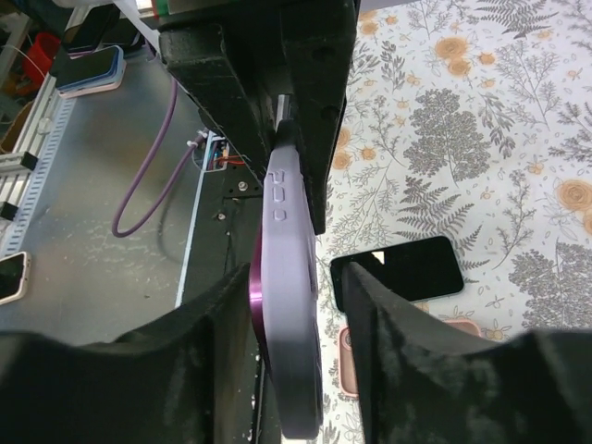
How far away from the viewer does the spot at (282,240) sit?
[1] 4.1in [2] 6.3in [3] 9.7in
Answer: 1
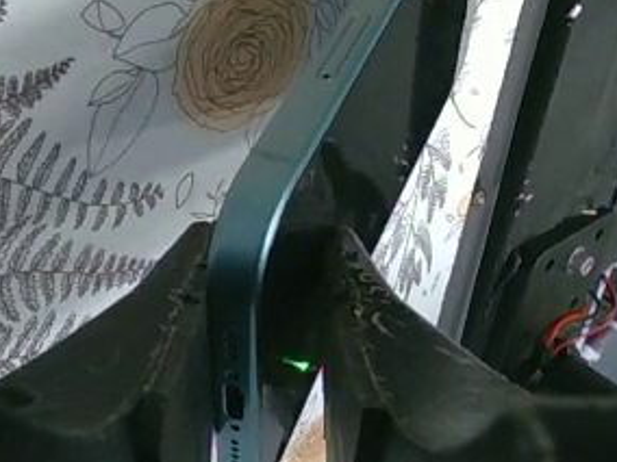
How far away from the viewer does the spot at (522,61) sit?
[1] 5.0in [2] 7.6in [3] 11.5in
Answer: 3
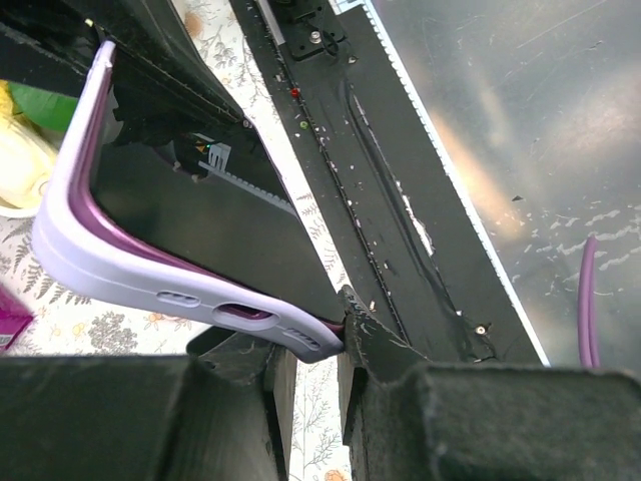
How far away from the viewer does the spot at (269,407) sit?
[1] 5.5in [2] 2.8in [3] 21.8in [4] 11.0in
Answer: 2
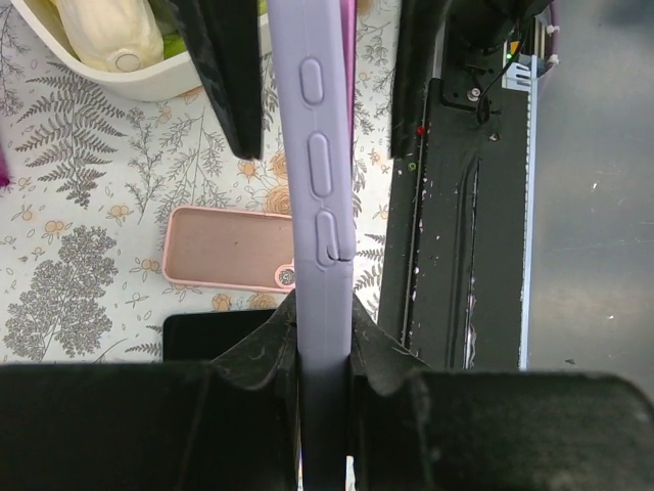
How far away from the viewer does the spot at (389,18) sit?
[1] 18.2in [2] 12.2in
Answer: 1
